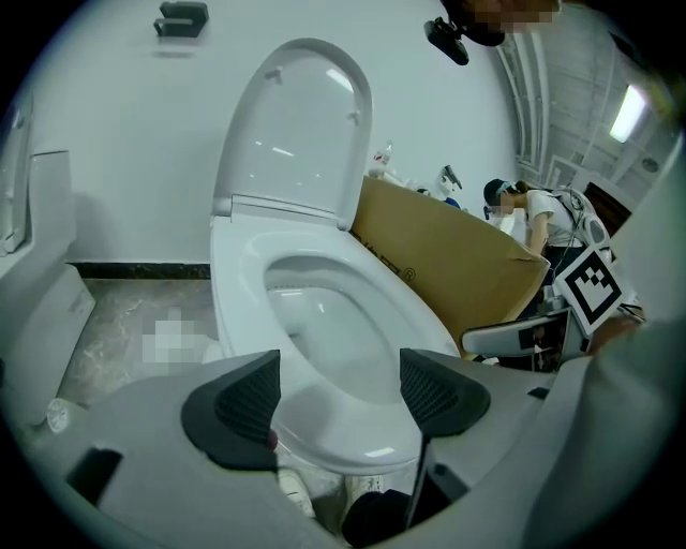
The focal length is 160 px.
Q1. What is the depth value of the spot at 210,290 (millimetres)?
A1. Roughly 644 millimetres.

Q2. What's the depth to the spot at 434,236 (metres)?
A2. Roughly 0.33 metres.

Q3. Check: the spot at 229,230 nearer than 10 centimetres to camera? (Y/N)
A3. N.

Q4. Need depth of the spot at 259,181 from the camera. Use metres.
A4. Roughly 0.34 metres.

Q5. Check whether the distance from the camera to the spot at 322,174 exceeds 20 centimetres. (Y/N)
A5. Y.

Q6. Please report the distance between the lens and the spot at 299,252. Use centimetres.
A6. Roughly 33 centimetres.

